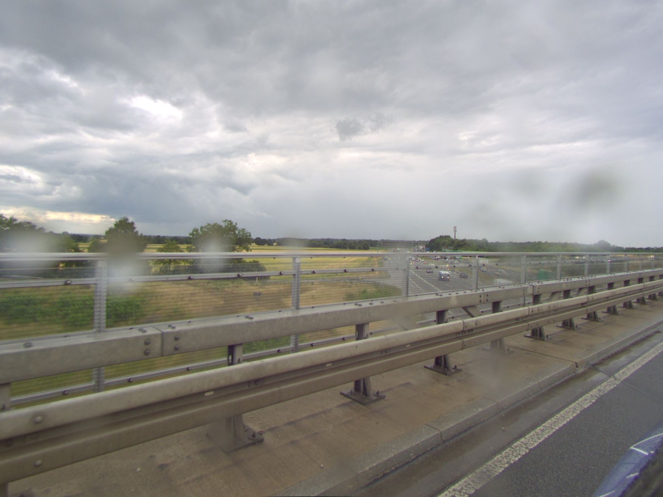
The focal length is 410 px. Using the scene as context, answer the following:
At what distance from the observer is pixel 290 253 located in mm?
4449

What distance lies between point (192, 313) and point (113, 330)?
1130 centimetres

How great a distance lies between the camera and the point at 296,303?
59879 millimetres

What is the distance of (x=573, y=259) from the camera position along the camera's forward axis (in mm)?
10577

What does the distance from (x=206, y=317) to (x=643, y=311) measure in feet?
163

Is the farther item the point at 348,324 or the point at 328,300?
the point at 328,300

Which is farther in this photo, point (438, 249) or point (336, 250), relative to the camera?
point (438, 249)

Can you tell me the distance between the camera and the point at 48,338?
1928 inches

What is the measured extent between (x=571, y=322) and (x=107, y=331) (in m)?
58.6

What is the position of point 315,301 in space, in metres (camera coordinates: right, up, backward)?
(-2.59, -8.19, -65.85)

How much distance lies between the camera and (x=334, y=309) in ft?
175

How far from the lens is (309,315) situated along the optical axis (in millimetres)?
51868

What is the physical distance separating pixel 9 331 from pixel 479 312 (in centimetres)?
6569

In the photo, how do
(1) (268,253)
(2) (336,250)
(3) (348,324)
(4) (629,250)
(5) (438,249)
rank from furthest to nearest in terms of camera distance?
(3) (348,324)
(4) (629,250)
(5) (438,249)
(2) (336,250)
(1) (268,253)

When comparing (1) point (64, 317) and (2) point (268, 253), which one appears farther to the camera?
(1) point (64, 317)

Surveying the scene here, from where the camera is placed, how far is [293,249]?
4437mm

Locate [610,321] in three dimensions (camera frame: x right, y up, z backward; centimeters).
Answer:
(527, -133, -803)

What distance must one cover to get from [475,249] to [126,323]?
59781mm

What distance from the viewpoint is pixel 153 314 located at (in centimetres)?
5713

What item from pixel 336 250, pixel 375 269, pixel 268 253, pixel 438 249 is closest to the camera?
pixel 268 253

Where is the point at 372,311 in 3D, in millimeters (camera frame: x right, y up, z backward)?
(5160, -7756, -52933)

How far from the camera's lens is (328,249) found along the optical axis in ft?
15.6

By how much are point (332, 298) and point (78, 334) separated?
3804cm
